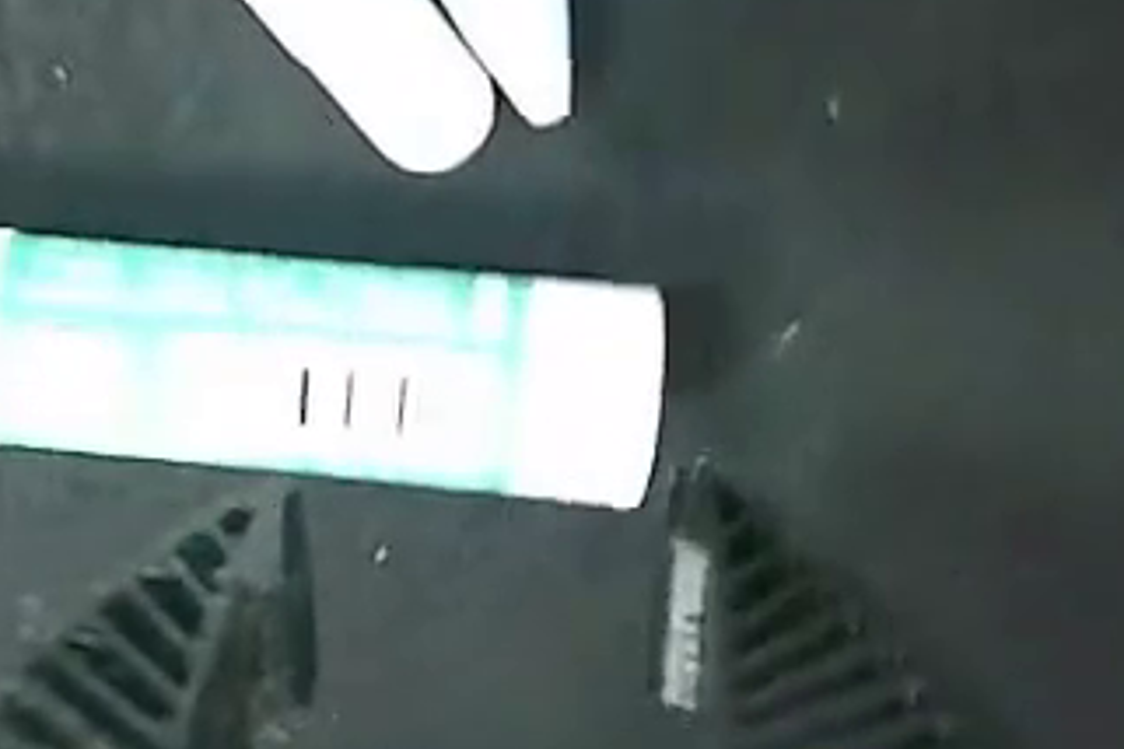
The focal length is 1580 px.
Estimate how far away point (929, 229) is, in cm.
14.7
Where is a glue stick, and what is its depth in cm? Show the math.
Location: (204, 358)
Opposite edges: (191, 464), (210, 251)
Size in the image = sqrt((210 - 191)^2 + (464 - 251)^2) = 214 px
Actual size ≈ 2.0 cm
Depth = focal length * actual size / size in the image = 1580 * 2.0 / 214 = 14.8 cm
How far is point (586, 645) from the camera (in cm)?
17.4
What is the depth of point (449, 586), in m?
0.17
